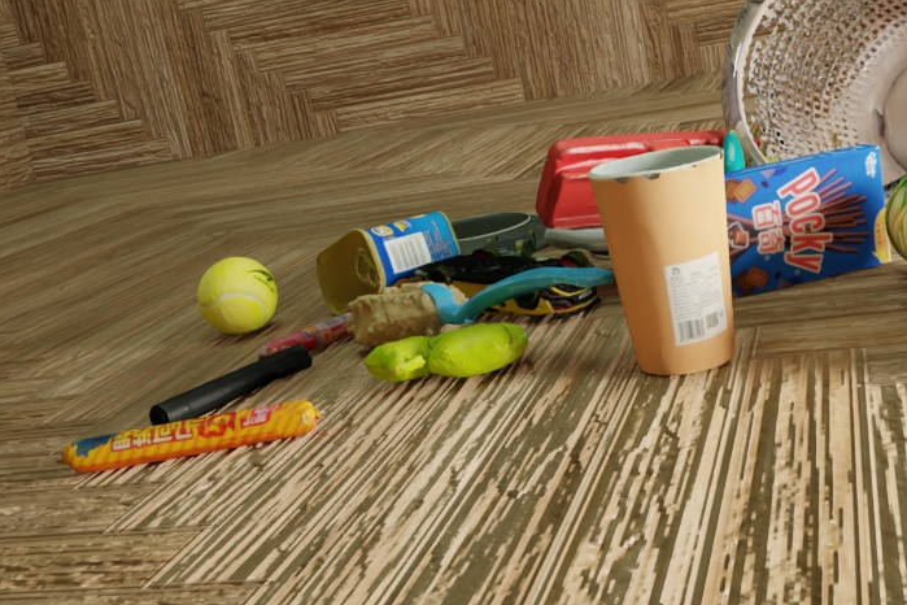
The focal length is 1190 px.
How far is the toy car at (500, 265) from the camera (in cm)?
90.5
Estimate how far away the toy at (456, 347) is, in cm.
76.0
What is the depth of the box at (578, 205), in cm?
94.9
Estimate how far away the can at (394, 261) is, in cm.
98.8
